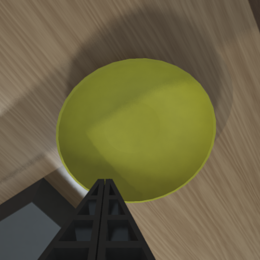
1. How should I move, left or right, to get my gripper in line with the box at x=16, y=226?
left
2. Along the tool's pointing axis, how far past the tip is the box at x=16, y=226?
0.091 m
